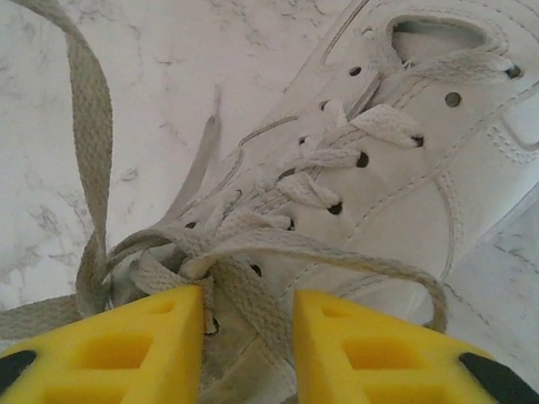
Input: Measure how far the shoe at 445,103 sits above or below the gripper's centerline in the wrist view.
Output: 3.6 cm up
Input: How far forward along the approach axis does the shoe at 445,103 sit relative to the gripper's fingertips?
Output: 3.0 cm
Input: Left or right: where is the shoe at 445,103 relative to the jaws?
Output: right
